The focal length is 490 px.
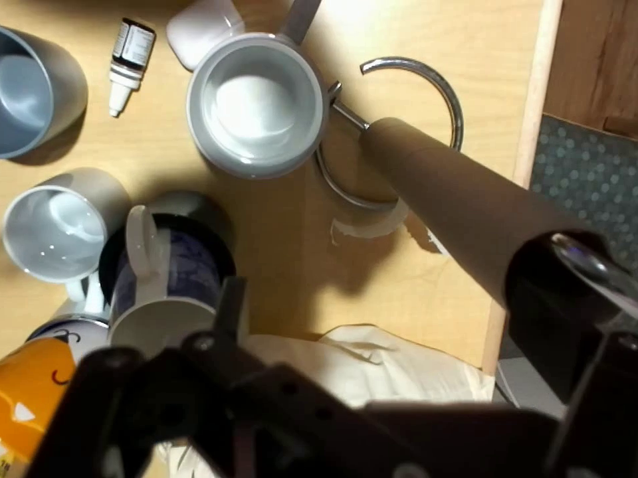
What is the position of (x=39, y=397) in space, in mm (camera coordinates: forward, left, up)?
(316, 188, -107)

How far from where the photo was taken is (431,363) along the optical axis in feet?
1.599

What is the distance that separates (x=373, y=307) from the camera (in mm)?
505

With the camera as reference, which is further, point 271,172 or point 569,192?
point 569,192

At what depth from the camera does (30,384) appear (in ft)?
1.044

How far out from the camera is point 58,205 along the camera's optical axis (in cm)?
39.4

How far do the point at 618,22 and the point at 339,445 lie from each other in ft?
4.871

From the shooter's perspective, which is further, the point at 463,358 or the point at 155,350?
the point at 463,358

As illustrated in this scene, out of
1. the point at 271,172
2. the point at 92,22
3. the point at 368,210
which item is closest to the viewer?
the point at 271,172

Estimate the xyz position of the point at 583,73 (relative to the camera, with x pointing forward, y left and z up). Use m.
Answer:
(1.277, -0.663, 0.417)

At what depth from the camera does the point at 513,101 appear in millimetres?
451

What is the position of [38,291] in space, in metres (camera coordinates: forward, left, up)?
(0.452, 0.269, -0.051)

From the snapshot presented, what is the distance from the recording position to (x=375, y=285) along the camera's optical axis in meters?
0.498

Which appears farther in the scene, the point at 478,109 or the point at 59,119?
the point at 478,109

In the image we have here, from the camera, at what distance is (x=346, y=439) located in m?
0.078

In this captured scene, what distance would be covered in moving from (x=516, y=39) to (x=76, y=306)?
440 millimetres

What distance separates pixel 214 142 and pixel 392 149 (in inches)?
4.85

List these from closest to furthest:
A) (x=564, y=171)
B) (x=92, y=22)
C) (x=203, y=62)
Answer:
(x=203, y=62) → (x=92, y=22) → (x=564, y=171)

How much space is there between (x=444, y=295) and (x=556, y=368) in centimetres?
38.0

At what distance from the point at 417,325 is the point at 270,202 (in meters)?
0.204

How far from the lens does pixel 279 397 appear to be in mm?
89

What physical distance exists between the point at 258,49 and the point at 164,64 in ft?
0.406

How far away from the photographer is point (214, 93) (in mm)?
360
